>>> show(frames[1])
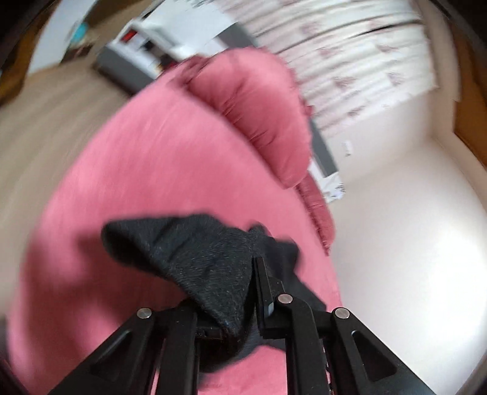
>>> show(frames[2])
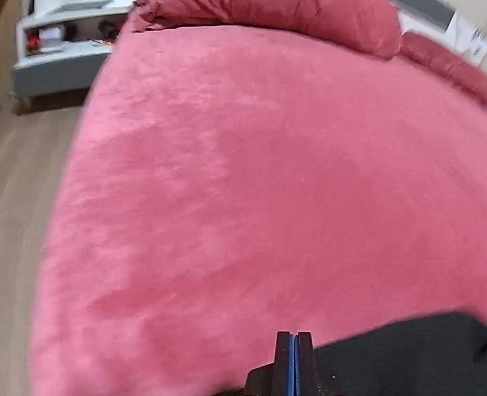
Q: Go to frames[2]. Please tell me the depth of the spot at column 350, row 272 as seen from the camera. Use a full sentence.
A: Relative to the camera, the spot at column 350, row 272 sits at a depth of 25.0 cm.
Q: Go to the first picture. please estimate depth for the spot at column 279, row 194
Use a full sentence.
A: In camera coordinates, the spot at column 279, row 194 has a depth of 95.0 cm.
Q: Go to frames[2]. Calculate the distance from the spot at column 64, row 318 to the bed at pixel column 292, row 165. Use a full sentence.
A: The estimated distance from the bed at pixel column 292, row 165 to the spot at column 64, row 318 is 26.6 cm.
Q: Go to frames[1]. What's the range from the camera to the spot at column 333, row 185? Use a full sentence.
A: In camera coordinates, the spot at column 333, row 185 has a depth of 231.0 cm.
